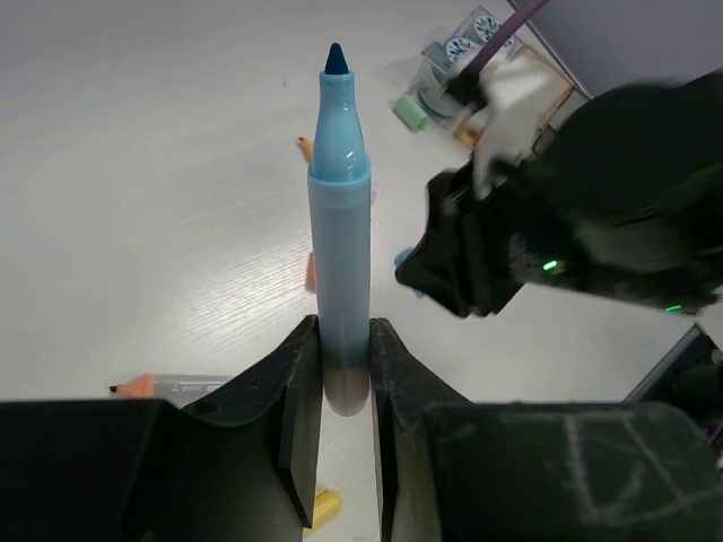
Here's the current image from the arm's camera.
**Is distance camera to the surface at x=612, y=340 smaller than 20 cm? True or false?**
False

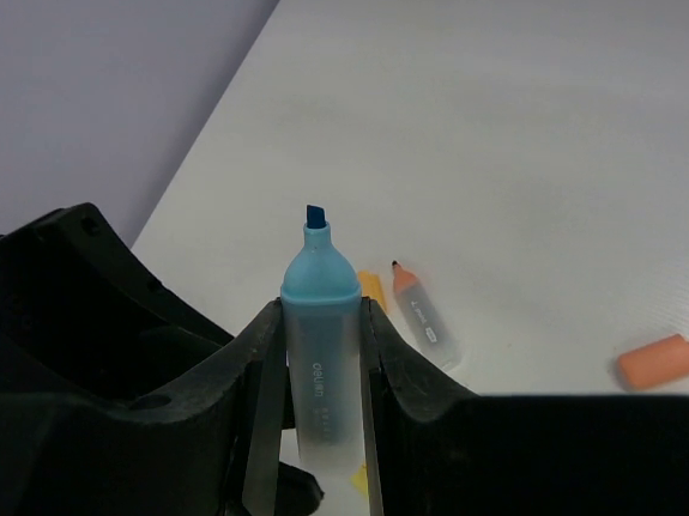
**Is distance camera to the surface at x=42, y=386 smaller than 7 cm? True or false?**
False

